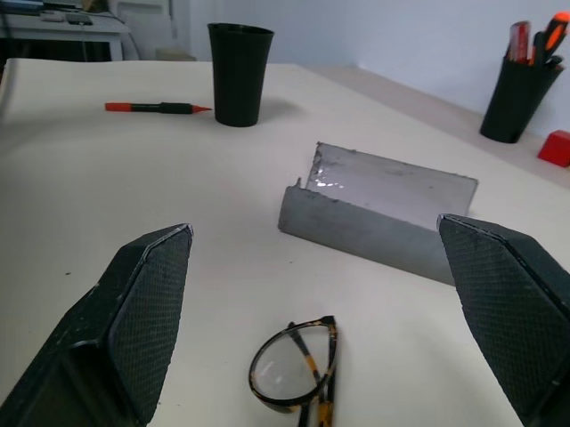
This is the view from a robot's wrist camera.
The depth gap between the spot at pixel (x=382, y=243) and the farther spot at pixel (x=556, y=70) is 23 centimetres.
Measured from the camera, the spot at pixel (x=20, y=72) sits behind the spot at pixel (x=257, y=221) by 25 centimetres.
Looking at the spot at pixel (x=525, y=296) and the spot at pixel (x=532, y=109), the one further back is the spot at pixel (x=532, y=109).
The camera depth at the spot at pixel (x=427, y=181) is 32 centimetres.
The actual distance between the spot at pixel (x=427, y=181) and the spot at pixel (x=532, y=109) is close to 35 centimetres.
